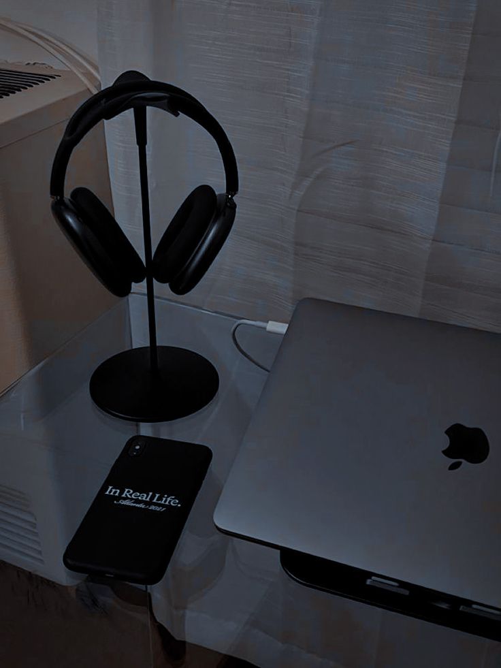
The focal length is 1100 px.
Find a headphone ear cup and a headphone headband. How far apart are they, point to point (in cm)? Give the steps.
Headphone ear cup: at (206, 246), depth ≈ 91.2 cm
Headphone headband: at (131, 100), depth ≈ 84.6 cm
Offset in the image plane ≈ 12.1 cm
Depth offset = 91.2 - 84.6 = 6.6 cm
Total distance = √(offset in the image plane² + depth offset²) = √(12.1² + 6.6²) = 13.8 cm
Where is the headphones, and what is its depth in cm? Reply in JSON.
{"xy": [189, 218], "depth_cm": 94.0}
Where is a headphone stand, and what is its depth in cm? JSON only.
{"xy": [152, 365], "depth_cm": 98.8}
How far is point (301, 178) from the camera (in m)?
1.095
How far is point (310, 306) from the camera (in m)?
0.975
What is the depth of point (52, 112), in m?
1.157
